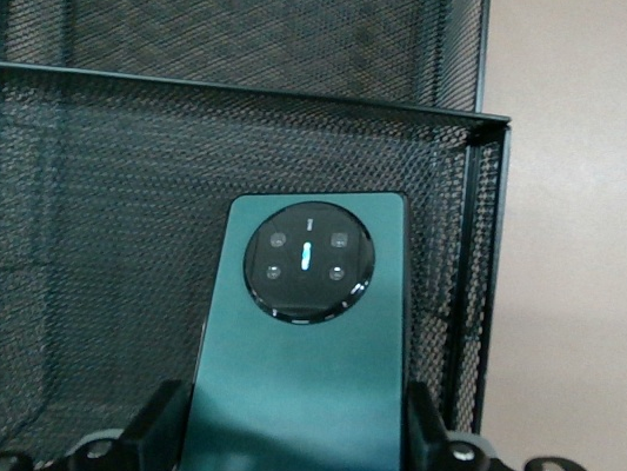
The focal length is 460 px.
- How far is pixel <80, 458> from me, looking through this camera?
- roughly 4.3 inches
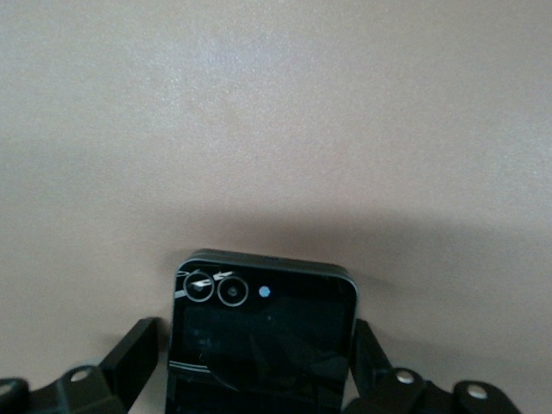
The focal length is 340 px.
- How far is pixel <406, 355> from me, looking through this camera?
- roughly 5.7 inches
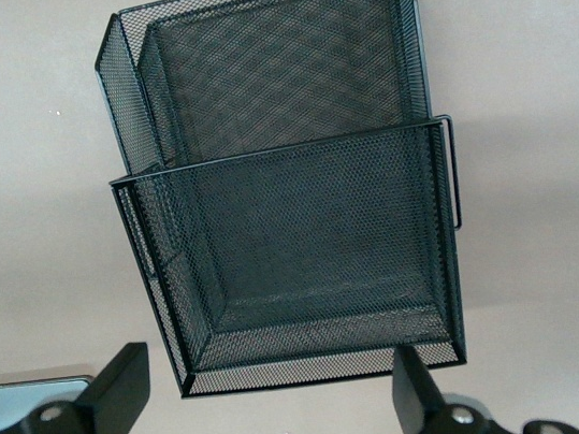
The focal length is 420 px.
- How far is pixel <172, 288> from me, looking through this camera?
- roughly 14.9 inches
